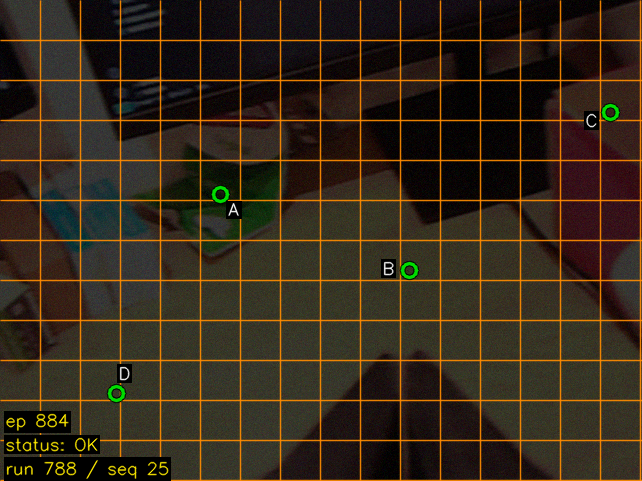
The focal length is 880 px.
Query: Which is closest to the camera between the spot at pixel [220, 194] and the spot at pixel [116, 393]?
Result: The spot at pixel [116, 393] is closest.
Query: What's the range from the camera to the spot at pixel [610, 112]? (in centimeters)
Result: Depth: 48.1 centimetres.
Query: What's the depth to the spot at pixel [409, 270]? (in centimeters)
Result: Roughly 58.4 centimetres from the viewpoint.
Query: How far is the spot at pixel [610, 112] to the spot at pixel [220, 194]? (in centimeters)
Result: About 31.5 centimetres.
